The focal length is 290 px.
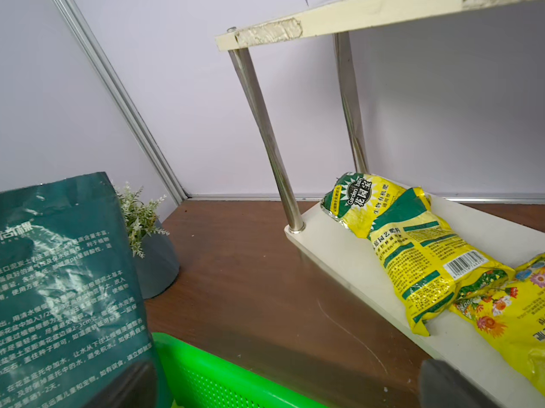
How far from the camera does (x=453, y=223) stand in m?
0.387

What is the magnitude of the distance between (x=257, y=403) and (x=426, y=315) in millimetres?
185

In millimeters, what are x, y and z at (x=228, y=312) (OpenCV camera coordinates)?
(-75, 175, 488)

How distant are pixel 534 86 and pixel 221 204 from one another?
664 millimetres

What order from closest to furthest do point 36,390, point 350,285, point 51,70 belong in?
1. point 36,390
2. point 350,285
3. point 51,70

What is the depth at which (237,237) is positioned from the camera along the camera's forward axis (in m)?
0.658

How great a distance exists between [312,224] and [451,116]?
0.842 feet

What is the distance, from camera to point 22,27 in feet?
2.060

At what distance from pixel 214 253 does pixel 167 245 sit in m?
0.102

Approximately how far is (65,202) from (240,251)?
365 mm

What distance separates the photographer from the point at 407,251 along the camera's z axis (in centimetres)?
32.4

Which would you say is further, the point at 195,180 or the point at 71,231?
the point at 195,180

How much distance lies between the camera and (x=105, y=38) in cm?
66.4

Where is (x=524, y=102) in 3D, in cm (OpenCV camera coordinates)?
(33.2, -12.4, 38.8)

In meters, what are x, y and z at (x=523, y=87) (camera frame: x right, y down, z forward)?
(0.323, -0.140, 0.380)

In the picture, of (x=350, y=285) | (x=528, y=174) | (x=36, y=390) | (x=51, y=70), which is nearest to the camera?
(x=36, y=390)

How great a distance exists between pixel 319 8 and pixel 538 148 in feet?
1.330

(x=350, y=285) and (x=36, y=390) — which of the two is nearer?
(x=36, y=390)

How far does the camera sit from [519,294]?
266mm

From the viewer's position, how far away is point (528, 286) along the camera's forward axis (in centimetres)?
26.6

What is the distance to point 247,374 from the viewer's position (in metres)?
0.283

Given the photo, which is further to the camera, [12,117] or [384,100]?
[12,117]

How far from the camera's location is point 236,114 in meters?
0.616
